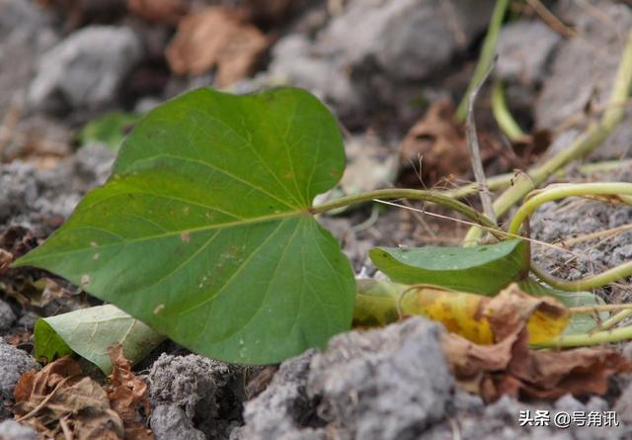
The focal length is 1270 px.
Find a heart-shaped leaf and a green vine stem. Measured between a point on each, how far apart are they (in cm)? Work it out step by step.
Heart-shaped leaf: pixel (218, 227), depth ~ 40.7 cm
Green vine stem: pixel (414, 196), depth ~ 41.3 cm
Offset across the image ~ 6.4 cm
Depth offset = 41.3 - 40.7 = 0.6 cm
Total distance = sqrt(offset across the image**2 + depth offset**2) = sqrt(6.4**2 + 0.6**2) = 6.4 cm
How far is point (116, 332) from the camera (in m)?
0.439
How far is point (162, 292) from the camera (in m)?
0.396
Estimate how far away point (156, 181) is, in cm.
40.1
